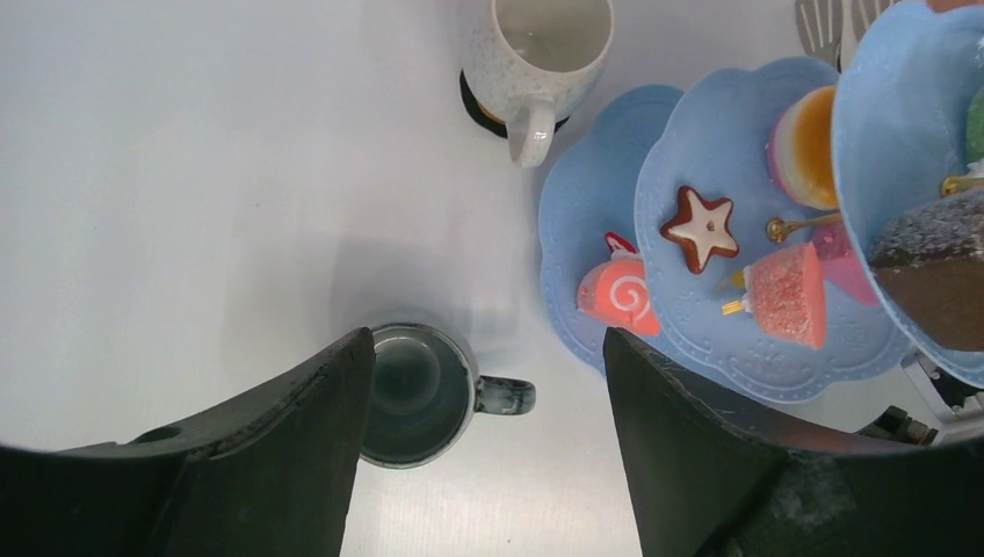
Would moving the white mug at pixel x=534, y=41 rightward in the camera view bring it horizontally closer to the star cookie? yes
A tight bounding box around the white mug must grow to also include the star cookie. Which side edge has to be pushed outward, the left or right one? right
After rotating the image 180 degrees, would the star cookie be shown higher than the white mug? yes
